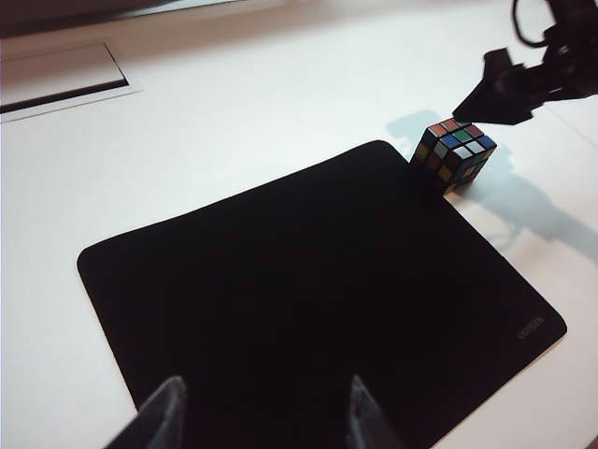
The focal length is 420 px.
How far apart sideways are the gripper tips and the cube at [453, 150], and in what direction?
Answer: right: 159 mm
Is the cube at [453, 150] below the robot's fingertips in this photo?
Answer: no
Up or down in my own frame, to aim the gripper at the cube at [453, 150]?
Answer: down
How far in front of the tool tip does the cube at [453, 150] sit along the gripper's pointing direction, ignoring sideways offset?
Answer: 364 mm
